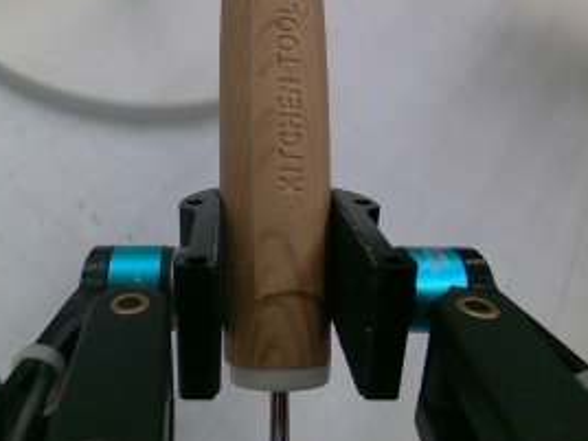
closer one (pixel (534, 303), pixel (382, 262)):
pixel (382, 262)
pixel (332, 172) depth (from camera) (cm):
23.6
depth to pixel (18, 387) (cm):
5.8
